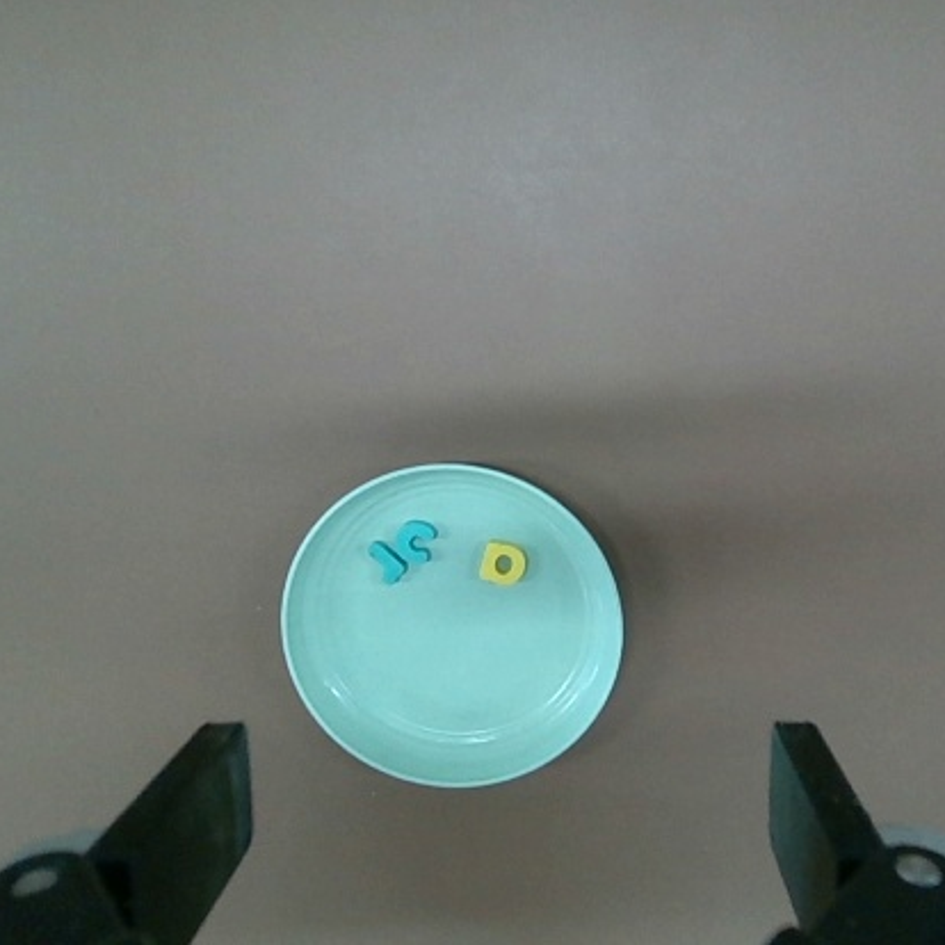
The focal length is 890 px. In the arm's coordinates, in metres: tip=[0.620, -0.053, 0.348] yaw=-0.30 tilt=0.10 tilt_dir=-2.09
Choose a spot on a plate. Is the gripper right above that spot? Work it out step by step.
Plate: at (453, 676)
Going straight down, the gripper lands at: (564, 401)
Gap right in the image ~ -0.070 m
Gap up in the image ~ -0.166 m
Image right, in the arm's axes = (cos(yaw), sin(yaw)) = (cos(-0.30), sin(-0.30)) = (0.955, -0.296)
Image up, in the arm's axes = (-sin(yaw), cos(yaw)) = (0.296, 0.955)
Move = gap right * image right + gap up * image up = -0.070 * (0.955, -0.296) + (-0.166) * (0.296, 0.955) = (-0.116, -0.138) m
Goal = tip + move = (0.620, -0.053) + (-0.116, -0.138) = (0.504, -0.191) m
Length of the move = sqrt((-0.116)**2 + (-0.138)**2) = 0.180 m
Lined up (within 0.02 m)? 0.180 >= 0.02, so no
